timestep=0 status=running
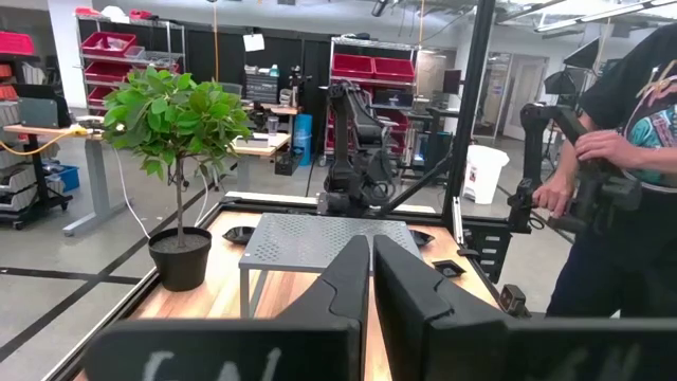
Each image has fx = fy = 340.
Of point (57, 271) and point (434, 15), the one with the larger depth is point (434, 15).
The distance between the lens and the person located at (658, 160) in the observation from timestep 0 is 0.65 m.
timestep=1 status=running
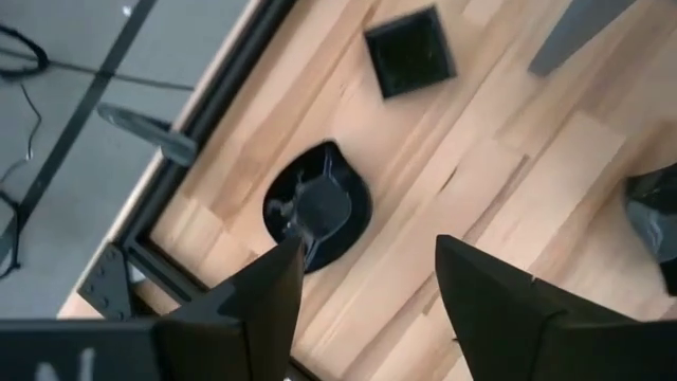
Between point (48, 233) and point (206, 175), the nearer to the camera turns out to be point (206, 175).
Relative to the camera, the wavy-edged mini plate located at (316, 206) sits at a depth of 0.28 m.
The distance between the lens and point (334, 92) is 0.30 m.
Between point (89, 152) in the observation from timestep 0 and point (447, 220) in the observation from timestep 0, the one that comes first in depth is point (447, 220) in the observation from timestep 0.
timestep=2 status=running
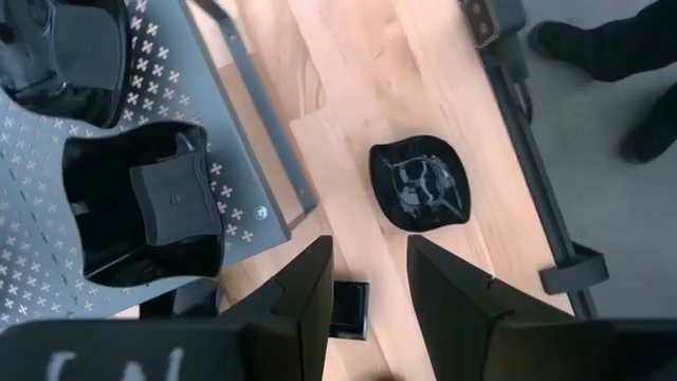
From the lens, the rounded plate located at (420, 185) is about 0.33 m away.
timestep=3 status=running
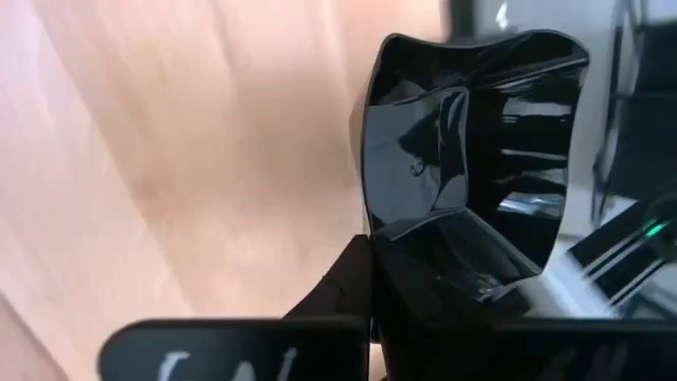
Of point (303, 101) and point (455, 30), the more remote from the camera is point (455, 30).
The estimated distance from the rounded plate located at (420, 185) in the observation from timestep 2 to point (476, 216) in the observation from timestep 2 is 0.07 m.
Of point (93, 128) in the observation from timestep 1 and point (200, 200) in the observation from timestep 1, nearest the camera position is point (200, 200) in the observation from timestep 1.
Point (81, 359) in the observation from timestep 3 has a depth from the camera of 0.13 m.
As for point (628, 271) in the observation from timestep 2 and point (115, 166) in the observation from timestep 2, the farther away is point (628, 271) in the observation from timestep 2.
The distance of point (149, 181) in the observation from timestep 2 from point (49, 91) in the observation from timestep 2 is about 0.07 m.
